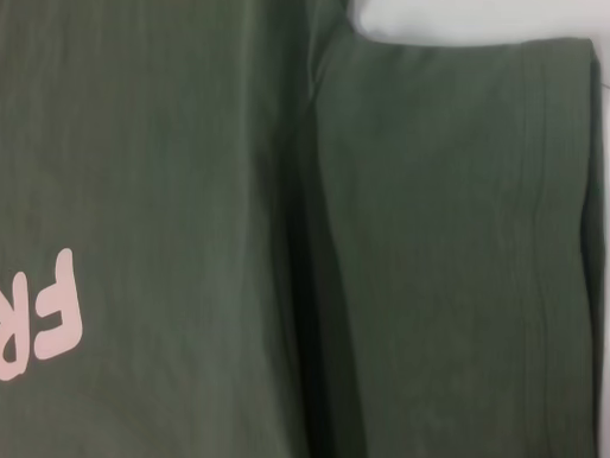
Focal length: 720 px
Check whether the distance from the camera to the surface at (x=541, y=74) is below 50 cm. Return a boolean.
true
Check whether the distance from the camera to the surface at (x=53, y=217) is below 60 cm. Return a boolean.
true
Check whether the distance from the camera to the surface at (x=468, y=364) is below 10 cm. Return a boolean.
false
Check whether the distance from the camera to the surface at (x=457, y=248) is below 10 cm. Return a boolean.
false
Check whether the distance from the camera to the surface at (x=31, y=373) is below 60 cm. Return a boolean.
true
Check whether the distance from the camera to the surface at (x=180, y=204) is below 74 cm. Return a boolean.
true
